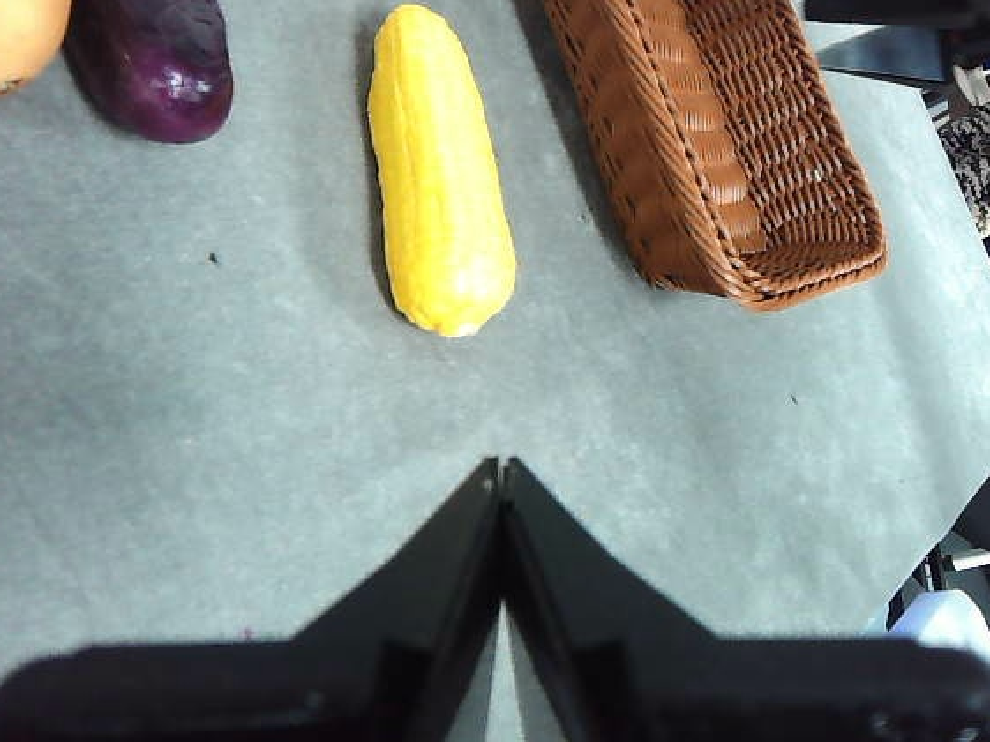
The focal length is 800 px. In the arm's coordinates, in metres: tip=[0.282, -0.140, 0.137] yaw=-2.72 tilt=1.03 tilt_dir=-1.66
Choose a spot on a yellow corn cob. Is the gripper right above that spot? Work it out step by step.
Yellow corn cob: at (449, 251)
Going straight down, the gripper lands at: (207, 593)
Error right in the image ≈ 0.050 m
Error up in the image ≈ 0.111 m
Image right, in the arm's axes = (cos(yaw), sin(yaw)) = (cos(-2.72), sin(-2.72)) = (-0.912, -0.409)
Image up, in the arm's axes = (-sin(yaw), cos(yaw)) = (0.409, -0.912)
Move = error right × image right + error up × image up = 0.050 × (-0.912, -0.409) + 0.111 × (0.409, -0.912) = (0.000, -0.122) m
New position = tip + move = (0.282, -0.140) + (0.000, -0.122) = (0.282, -0.262) m
Distance to move = √(0.000² + (-0.122)²) = 0.122 m
Lined up (within 0.02 m)? 0.122 ≥ 0.02, so no
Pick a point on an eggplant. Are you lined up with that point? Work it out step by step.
Eggplant: at (143, 43)
Going straight down, the gripper lands at: (207, 593)
Error right in the image ≈ -0.058 m
Error up in the image ≈ 0.133 m
Image right, in the arm's axes = (cos(yaw), sin(yaw)) = (cos(-2.72), sin(-2.72)) = (-0.912, -0.409)
Image up, in the arm's axes = (-sin(yaw), cos(yaw)) = (0.409, -0.912)
Move = error right × image right + error up × image up = -0.058 × (-0.912, -0.409) + 0.133 × (0.409, -0.912) = (0.107, -0.098) m
New position = tip + move = (0.282, -0.140) + (0.107, -0.098) = (0.389, -0.238) m
Distance to move = √(0.107² + (-0.098)²) = 0.145 m
Lined up (within 0.02 m)? 0.145 ≥ 0.02, so no
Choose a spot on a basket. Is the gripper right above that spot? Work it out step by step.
Basket: at (736, 184)
Going straight down, the gripper lands at: (207, 593)
Error right in the image ≈ 0.277 m
Error up in the image ≈ 0.264 m
Image right, in the arm's axes = (cos(yaw), sin(yaw)) = (cos(-2.72), sin(-2.72)) = (-0.912, -0.409)
Image up, in the arm's axes = (-sin(yaw), cos(yaw)) = (0.409, -0.912)
Move = error right × image right + error up × image up = 0.277 × (-0.912, -0.409) + 0.264 × (0.409, -0.912) = (-0.145, -0.354) m
New position = tip + move = (0.282, -0.140) + (-0.145, -0.354) = (0.137, -0.494) m
Distance to move = √((-0.145)² + (-0.354)²) = 0.383 m
Lined up (within 0.02 m)? 0.383 ≥ 0.02, so no
